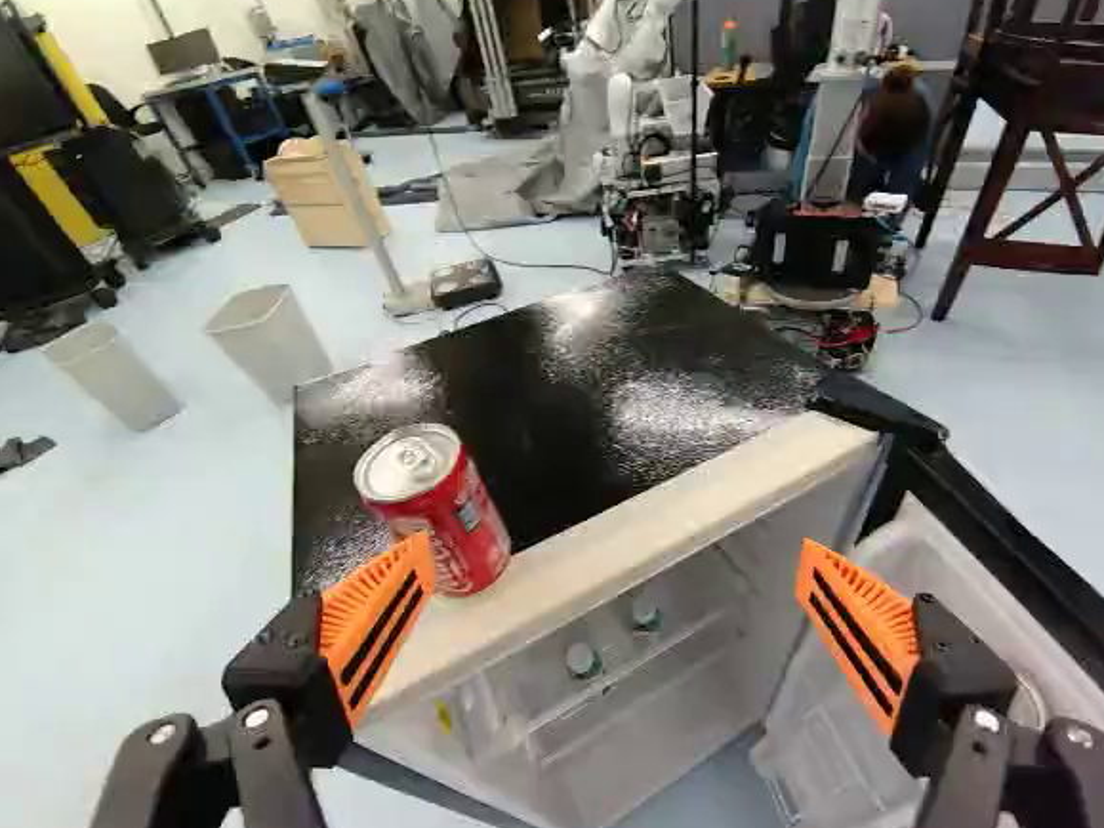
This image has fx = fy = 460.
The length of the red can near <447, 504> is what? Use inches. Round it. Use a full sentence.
From one end to the other, the red can near <447, 504> is roughly 5 in.
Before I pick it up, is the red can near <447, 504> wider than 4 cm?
Yes
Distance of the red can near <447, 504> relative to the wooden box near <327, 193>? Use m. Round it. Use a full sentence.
The 3D distance between the wooden box near <327, 193> and the red can near <447, 504> comes to 3.56 m.
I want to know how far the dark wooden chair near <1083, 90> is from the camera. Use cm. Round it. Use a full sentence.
Measured from the camera, the dark wooden chair near <1083, 90> is 121 cm away.
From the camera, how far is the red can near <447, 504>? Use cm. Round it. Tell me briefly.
The red can near <447, 504> sits 26 cm from the camera.
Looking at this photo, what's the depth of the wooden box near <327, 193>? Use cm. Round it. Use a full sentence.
The camera is separated from the wooden box near <327, 193> by 287 cm.
